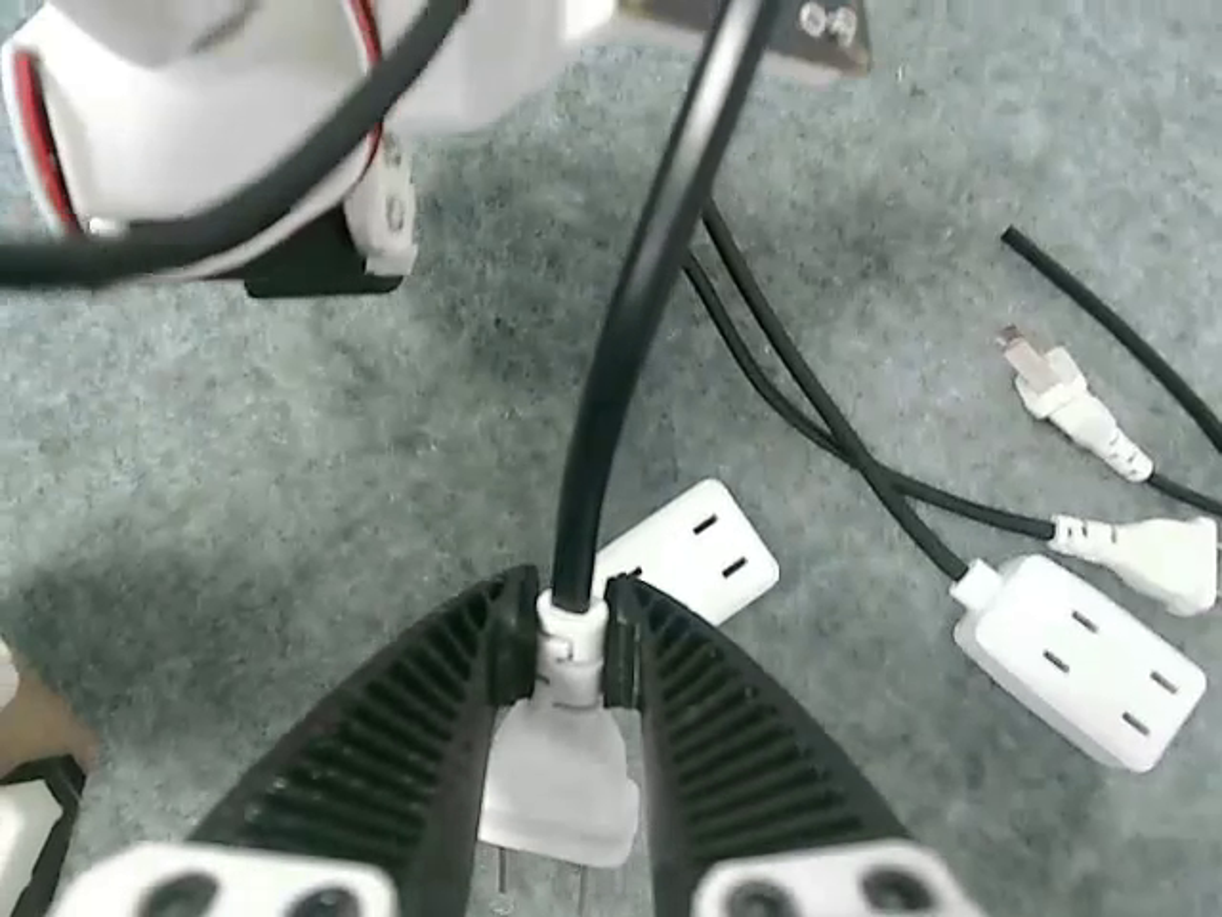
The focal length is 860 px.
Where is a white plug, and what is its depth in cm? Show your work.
Location: (1051, 639)
Endpoints: (1029, 708), (1111, 602)
Size in pixels = √((1111 − 1029)² + (708 − 602)²) = 134 px
True size ≈ 3.2 cm
Distance = focal length × true size ÷ size in pixels = 860 × 3.2 ÷ 134 = 20.5 cm
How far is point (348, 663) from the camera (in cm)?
21.3
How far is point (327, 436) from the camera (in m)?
0.22
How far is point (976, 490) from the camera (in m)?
0.23
